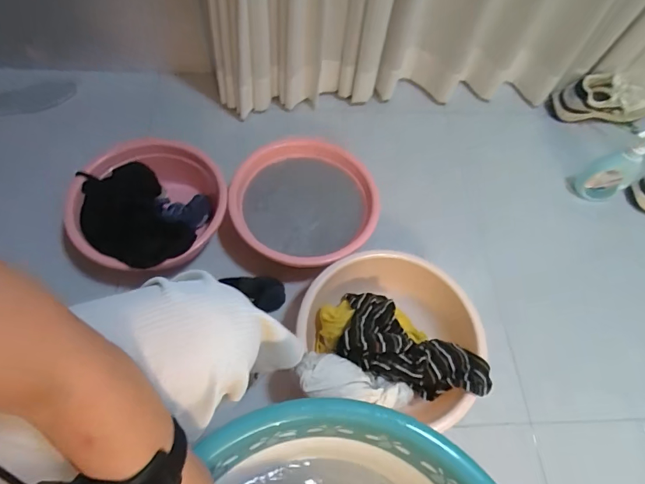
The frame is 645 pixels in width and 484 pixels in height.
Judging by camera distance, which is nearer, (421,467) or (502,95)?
(421,467)

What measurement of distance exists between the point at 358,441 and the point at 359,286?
17.18 inches

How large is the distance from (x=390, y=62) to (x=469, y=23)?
268mm

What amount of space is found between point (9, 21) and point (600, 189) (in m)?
1.572

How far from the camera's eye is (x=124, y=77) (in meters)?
1.055

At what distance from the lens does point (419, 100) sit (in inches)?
44.68

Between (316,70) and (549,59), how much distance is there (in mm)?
678

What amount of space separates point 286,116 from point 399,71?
0.327 meters

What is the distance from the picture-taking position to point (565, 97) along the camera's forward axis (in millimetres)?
1155

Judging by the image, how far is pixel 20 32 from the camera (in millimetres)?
1061

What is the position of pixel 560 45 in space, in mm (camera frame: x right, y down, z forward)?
(636, -526, 1103)

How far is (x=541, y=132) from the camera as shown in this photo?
119.0 centimetres

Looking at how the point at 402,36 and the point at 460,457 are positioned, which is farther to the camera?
the point at 402,36

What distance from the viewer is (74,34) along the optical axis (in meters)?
1.057

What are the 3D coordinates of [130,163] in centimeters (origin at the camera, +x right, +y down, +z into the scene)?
(-40.8, -16.6, 85.0)

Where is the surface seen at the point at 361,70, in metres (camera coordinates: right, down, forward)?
(0.099, -0.438, 1.039)

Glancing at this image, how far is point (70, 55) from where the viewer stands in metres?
1.076

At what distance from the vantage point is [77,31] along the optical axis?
1.054 m

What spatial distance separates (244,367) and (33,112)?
1084 mm

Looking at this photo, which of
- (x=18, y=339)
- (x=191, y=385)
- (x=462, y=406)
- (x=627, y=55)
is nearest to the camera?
(x=18, y=339)

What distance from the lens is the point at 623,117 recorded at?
3.819ft

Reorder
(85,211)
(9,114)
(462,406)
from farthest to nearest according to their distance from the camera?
(9,114), (85,211), (462,406)
